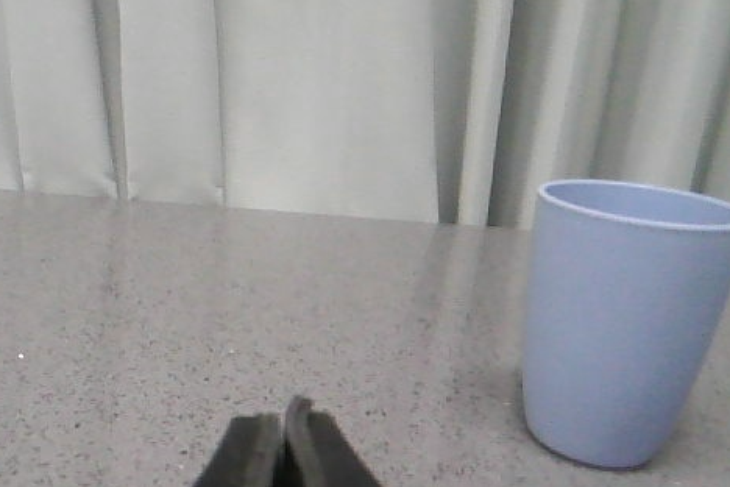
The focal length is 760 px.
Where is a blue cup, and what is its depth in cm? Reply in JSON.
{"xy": [632, 259], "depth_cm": 27.7}
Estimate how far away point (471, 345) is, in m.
0.429
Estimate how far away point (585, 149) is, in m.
0.707
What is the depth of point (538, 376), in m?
0.321
